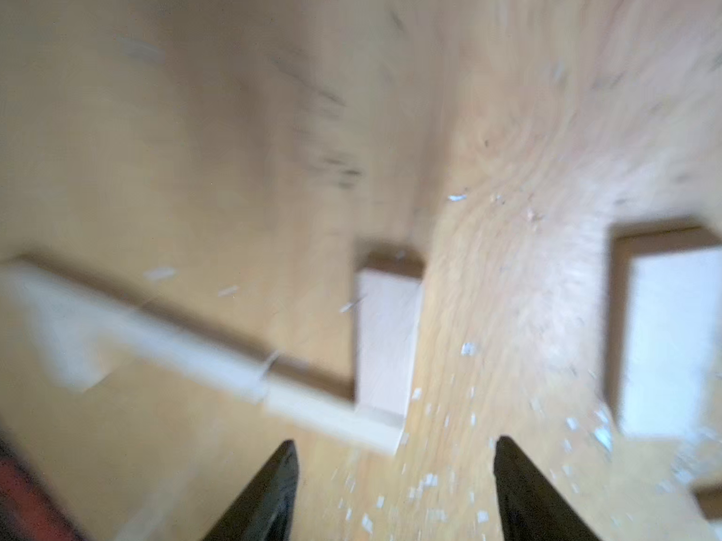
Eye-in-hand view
From the tips of the fingers, how far is it to the plain pale wood block at (674, 269)? (Unit: centimeters) Round it. Reply in plain English.
approx 12 centimetres

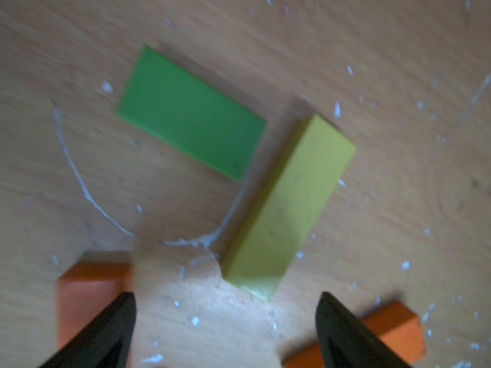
From the tips of the fingers, how far is it to the green block at (169, 104)? (Unit: centimeters) Round it. Reply in plain English.
approx 9 centimetres

